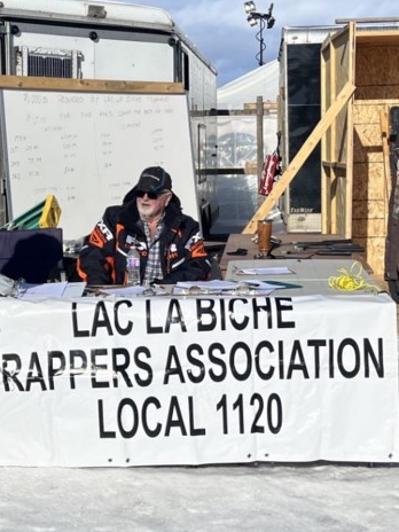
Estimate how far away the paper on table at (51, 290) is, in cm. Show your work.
Opposite edges: (18, 292), (84, 291)
True size: about 34.5 cm
Size in the image = sqrt((84 - 18)^2 + (292 - 291)^2) = 66 px
Focal length: about 1030 px
Distance from the camera = focal length * true size / size in the image = 1030 * 34.5 / 66 = 538.4 cm
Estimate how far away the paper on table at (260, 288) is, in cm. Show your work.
Opposite edges: (242, 285), (278, 286)
True size: about 18.4 cm
Size in the image = sqrt((278 - 242)^2 + (286 - 285)^2) = 36 px
Distance from the camera = focal length * true size / size in the image = 1030 * 18.4 / 36 = 526.4 cm
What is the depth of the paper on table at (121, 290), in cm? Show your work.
Opposite edges: (95, 291), (147, 291)
True size: about 26.7 cm
Size in the image = 147 - 95 = 52 px
Distance from the camera = focal length * true size / size in the image = 1030 * 26.7 / 52 = 528.9 cm
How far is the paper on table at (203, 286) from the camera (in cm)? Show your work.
Opposite edges: (174, 285), (238, 285)
True size: about 33.4 cm
Size in the image = 238 - 174 = 64 px
Distance from the camera = focal length * true size / size in the image = 1030 * 33.4 / 64 = 537.5 cm
